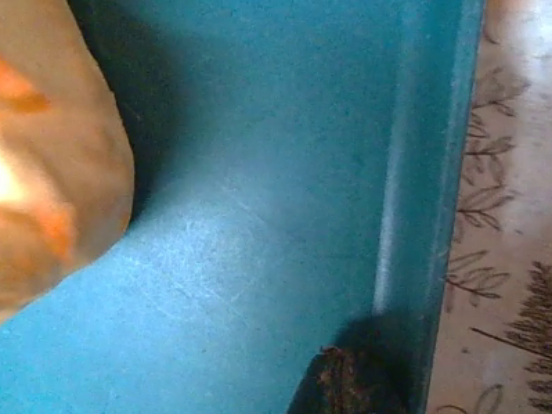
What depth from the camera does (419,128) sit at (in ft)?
0.283

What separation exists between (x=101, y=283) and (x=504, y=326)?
76mm

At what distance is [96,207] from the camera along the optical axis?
8.9cm

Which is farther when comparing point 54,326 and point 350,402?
point 54,326

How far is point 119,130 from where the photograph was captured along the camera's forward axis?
95mm

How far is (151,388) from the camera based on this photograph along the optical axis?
4.46 inches

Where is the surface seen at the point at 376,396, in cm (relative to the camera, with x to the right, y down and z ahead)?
(1.4, 2.6, 7.3)

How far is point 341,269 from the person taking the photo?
0.097 m

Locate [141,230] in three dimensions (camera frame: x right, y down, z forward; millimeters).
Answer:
(-25, 4, 105)

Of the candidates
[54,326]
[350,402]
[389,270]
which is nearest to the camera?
[350,402]

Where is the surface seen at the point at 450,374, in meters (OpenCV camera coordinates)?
(0.031, 0.030, 0.094)

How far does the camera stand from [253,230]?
0.100 m

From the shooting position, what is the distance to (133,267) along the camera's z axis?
10.8cm

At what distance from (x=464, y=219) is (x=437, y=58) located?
0.027m

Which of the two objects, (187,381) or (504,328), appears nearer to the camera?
(504,328)

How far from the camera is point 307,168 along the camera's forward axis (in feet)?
0.309

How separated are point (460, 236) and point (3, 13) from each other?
7.9 centimetres

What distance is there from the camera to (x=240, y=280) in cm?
10.3

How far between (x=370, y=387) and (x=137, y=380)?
0.057 metres

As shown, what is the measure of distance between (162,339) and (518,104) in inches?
3.12

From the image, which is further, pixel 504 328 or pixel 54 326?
pixel 54 326

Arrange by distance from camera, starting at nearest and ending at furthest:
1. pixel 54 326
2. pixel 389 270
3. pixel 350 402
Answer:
pixel 350 402 < pixel 389 270 < pixel 54 326

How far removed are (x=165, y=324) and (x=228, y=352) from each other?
0.014 meters
